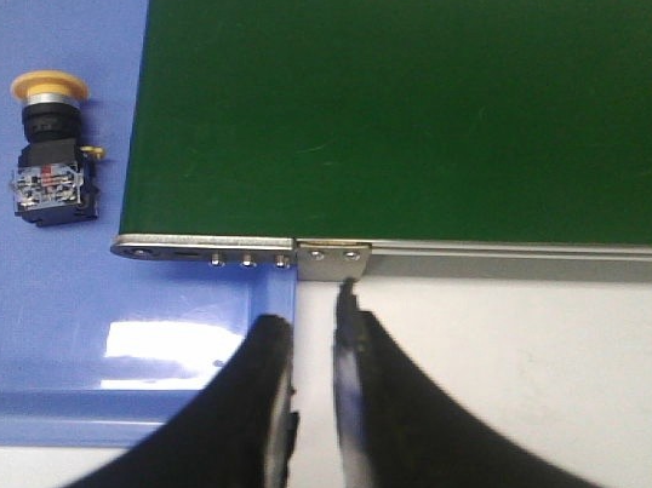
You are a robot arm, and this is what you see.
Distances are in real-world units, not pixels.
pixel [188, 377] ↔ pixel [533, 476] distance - 26.0 centimeters.
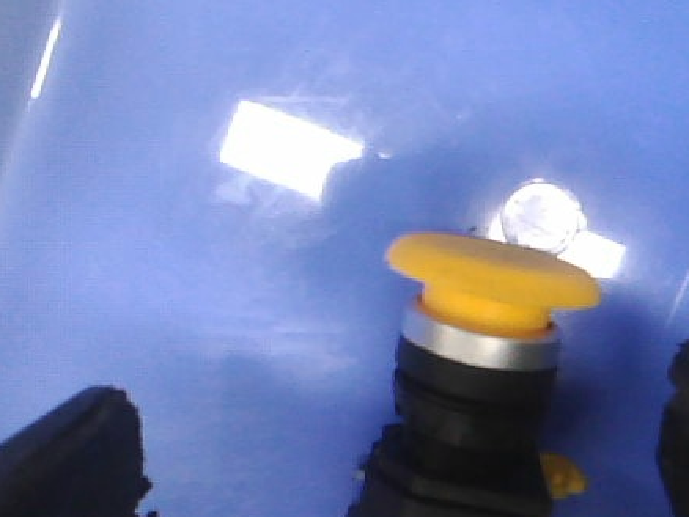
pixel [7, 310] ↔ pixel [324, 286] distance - 6.7 centimeters.
